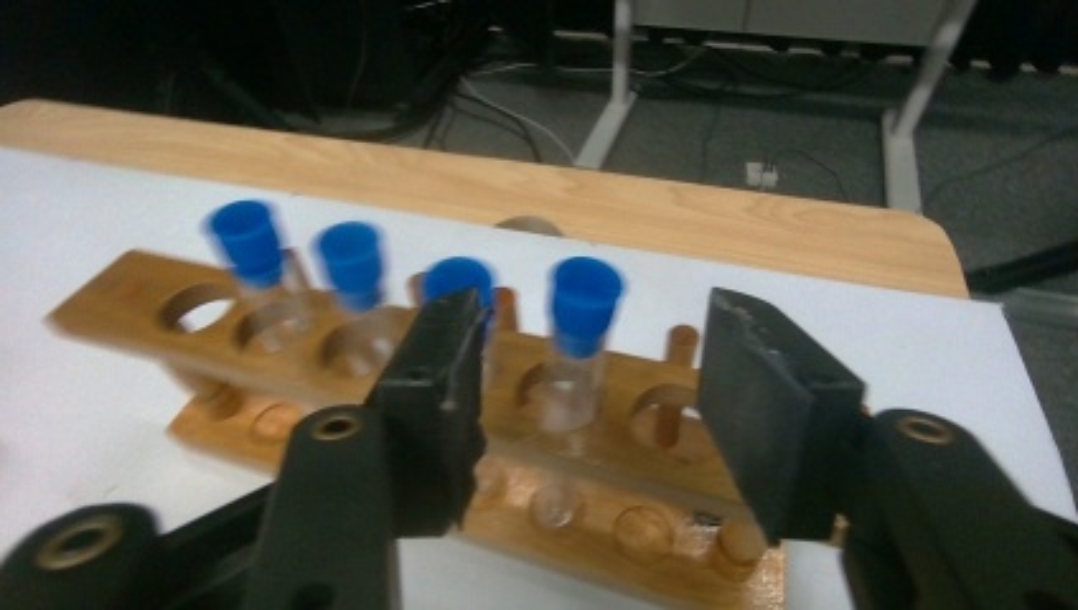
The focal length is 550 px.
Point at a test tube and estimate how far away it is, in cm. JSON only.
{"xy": [240, 224], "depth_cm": 13.5}
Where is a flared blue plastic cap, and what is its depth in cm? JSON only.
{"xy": [588, 285], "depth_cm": 12.0}
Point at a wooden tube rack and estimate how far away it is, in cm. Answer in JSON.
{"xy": [639, 542], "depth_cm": 18.5}
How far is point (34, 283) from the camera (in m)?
0.316
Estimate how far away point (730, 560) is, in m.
0.174
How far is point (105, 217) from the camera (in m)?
0.358
